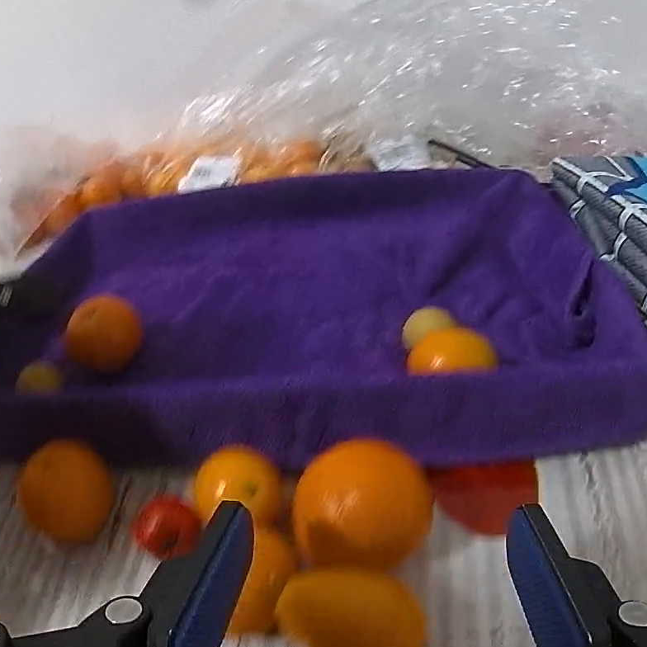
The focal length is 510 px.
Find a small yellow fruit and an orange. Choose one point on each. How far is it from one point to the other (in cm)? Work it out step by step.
Small yellow fruit: at (432, 318), depth ≈ 21.8 cm
Orange: at (363, 504), depth ≈ 14.0 cm
Difference in the image plane ≈ 6.8 cm
Depth difference = 21.8 − 14.0 = 7.8 cm
Total distance = √(difference in the image plane² + depth difference²) = √(6.8² + 7.8²) = 10.3 cm
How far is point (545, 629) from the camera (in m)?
0.085
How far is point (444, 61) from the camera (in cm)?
37.7
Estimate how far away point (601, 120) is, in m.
0.372
